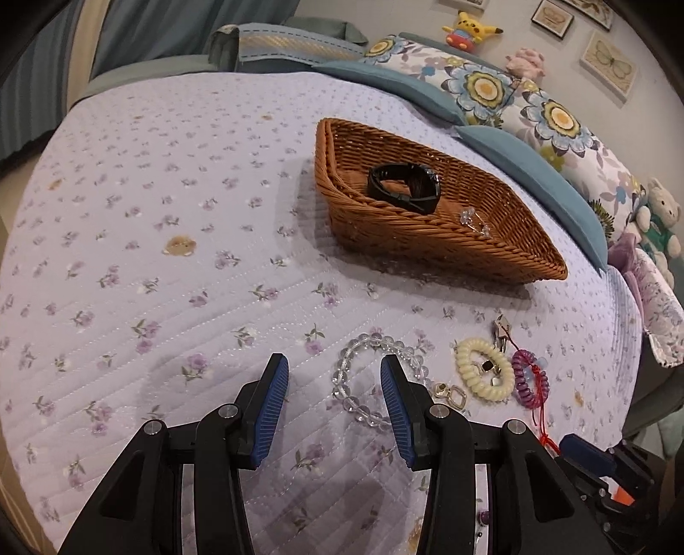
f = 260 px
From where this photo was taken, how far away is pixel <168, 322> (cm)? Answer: 12.0
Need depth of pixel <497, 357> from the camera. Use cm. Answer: 17.5
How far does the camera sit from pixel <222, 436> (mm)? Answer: 67
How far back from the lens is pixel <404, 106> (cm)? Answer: 67.9
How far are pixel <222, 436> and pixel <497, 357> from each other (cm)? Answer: 19.4
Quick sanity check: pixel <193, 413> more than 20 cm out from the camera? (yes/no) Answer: no
